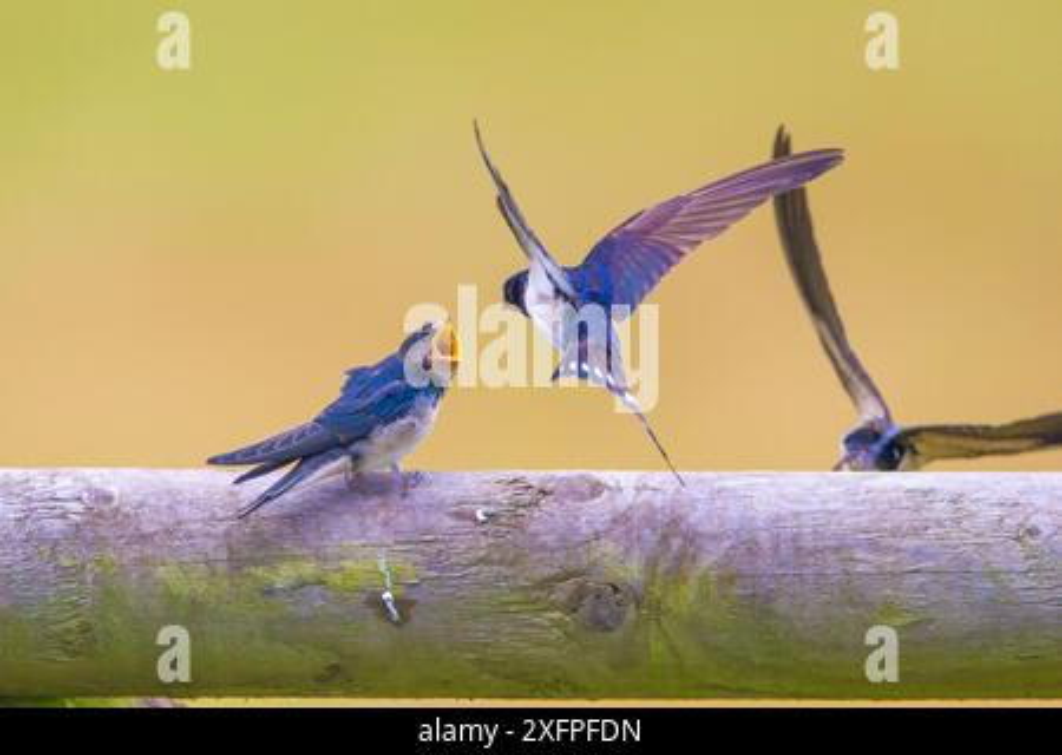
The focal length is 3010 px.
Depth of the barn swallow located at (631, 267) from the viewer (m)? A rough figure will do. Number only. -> 1.5
